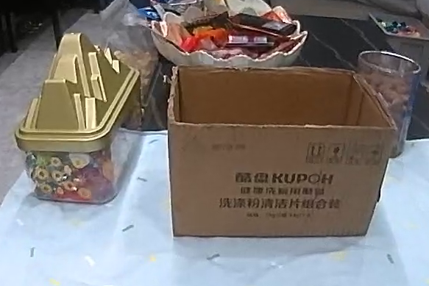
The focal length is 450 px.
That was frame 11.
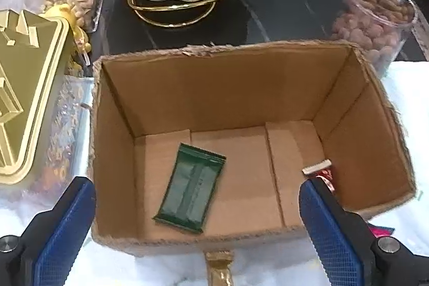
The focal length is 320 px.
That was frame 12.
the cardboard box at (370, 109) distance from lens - 25.2 centimetres.
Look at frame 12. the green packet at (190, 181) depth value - 32.6 centimetres.
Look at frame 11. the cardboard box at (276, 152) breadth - 23.5 centimetres.
